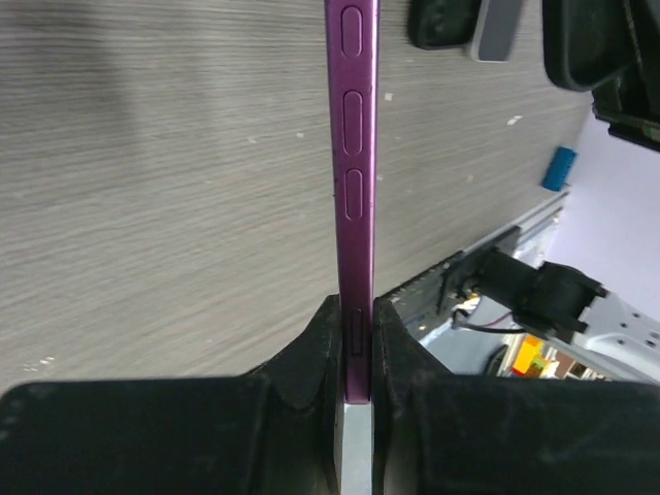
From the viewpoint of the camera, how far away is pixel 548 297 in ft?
1.641

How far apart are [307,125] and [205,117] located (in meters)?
0.067

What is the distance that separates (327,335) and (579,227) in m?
0.815

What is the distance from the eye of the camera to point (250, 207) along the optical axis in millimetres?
265

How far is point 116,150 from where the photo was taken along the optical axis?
19.7 cm

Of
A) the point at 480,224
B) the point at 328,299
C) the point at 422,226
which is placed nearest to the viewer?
the point at 328,299

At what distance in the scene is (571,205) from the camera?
2.534 ft

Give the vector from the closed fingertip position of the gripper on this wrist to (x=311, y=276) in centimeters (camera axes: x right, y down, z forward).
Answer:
(-2.1, 0.4, 18.9)

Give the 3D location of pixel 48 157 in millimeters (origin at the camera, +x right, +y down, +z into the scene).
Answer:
(-109, -35, 181)

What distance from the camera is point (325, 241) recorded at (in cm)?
33.1

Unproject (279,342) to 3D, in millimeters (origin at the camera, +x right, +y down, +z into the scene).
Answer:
(-38, 74, 346)

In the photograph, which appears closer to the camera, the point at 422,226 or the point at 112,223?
the point at 112,223

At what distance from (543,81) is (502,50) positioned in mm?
150

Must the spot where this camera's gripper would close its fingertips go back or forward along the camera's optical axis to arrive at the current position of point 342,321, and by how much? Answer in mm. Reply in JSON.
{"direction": "back", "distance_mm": 36}

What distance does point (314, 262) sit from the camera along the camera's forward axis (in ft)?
1.086

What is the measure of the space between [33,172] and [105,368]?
0.372ft

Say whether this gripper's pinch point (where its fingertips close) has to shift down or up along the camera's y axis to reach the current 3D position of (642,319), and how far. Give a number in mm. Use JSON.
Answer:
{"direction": "down", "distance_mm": 59}

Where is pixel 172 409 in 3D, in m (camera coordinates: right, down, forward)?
(-0.011, 0.012, 0.033)

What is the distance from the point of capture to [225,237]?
0.262 meters

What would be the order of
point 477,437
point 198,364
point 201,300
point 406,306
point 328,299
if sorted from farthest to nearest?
point 406,306 → point 198,364 → point 201,300 → point 328,299 → point 477,437

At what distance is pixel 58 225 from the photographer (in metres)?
0.195

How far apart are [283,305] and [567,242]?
674 mm

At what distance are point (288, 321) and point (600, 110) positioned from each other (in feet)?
0.803

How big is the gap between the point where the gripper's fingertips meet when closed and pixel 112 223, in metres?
0.127

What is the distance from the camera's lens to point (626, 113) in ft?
0.614

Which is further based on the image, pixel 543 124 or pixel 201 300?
pixel 543 124

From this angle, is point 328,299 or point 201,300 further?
point 201,300
